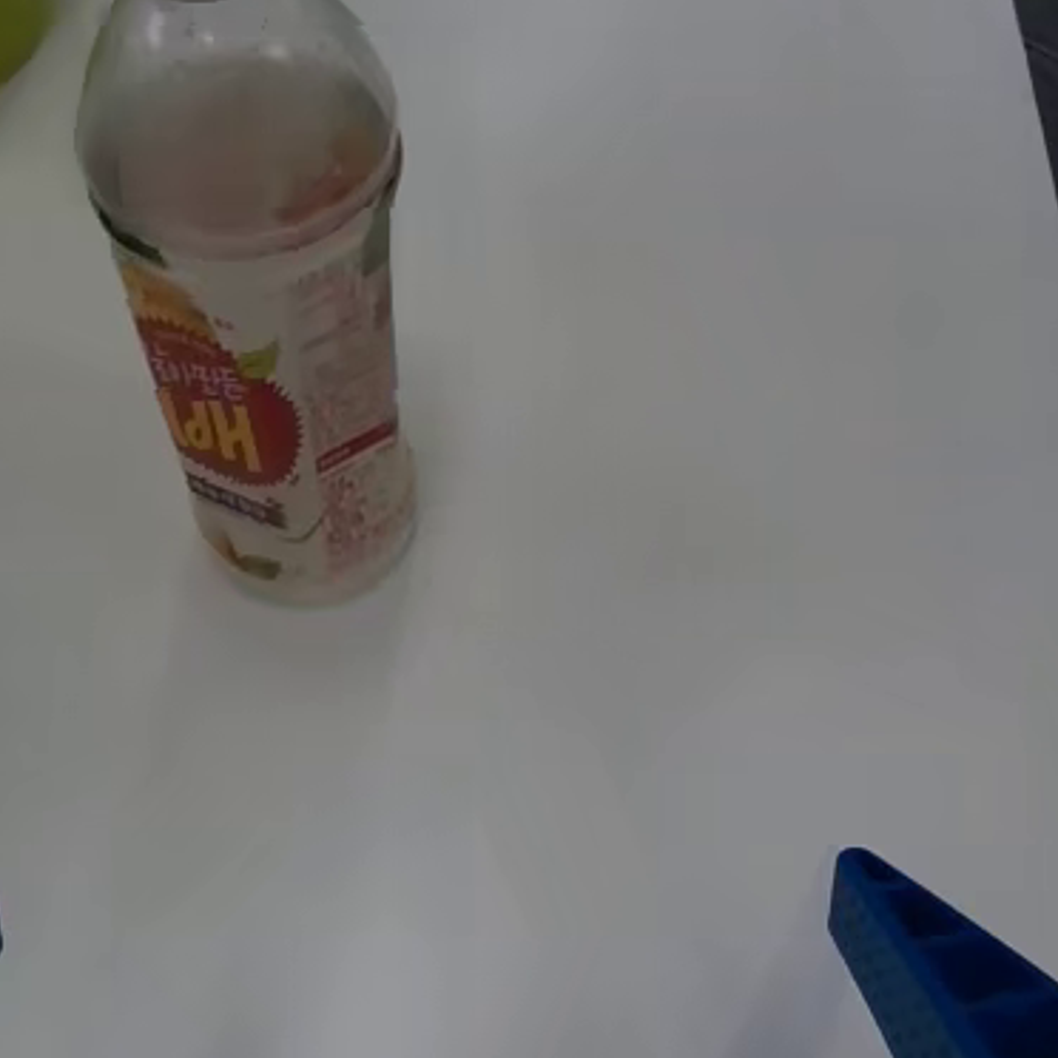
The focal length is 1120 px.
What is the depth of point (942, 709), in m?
0.325
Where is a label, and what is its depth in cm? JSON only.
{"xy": [263, 422], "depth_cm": 26.5}
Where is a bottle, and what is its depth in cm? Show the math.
Position in the image: (251, 246)
Edges: (102, 226), (397, 128)
Apparent span = sqrt((397 - 102)**2 + (226 - 128)**2) = 311 px
Actual span ~ 6.4 cm
Depth = focal length * actual span / apparent span = 1120 * 6.4 / 311 = 23.0 cm
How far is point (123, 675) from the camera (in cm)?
33.3
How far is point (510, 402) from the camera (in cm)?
38.5
